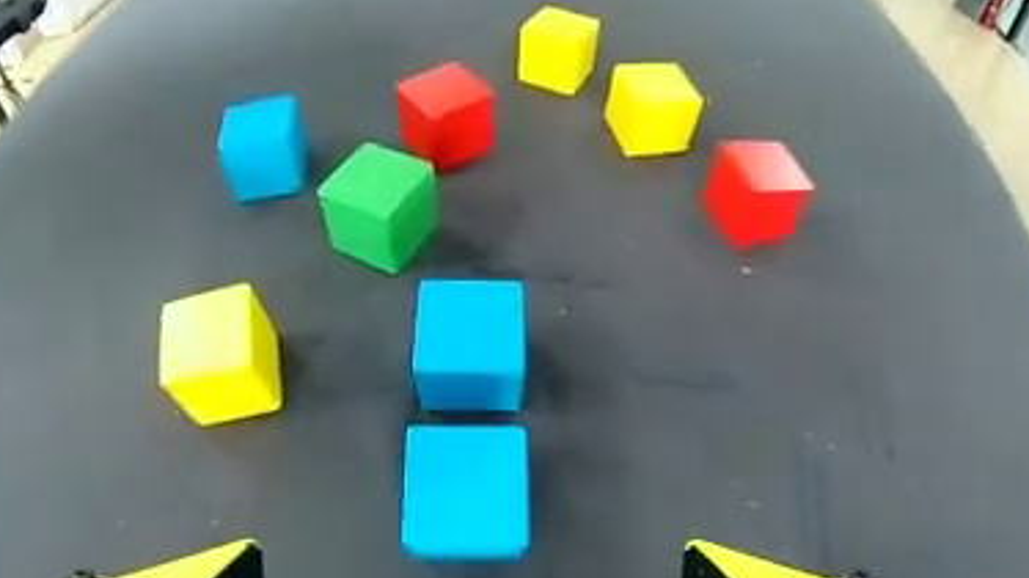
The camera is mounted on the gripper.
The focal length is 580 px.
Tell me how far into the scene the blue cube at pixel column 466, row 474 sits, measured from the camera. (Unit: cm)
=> 14 centimetres
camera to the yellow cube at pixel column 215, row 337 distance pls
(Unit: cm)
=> 16 centimetres
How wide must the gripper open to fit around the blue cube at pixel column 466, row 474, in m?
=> 0.03 metres
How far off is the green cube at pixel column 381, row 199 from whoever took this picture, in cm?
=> 19 centimetres
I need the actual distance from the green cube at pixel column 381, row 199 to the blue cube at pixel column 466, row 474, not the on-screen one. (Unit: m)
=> 0.10 metres
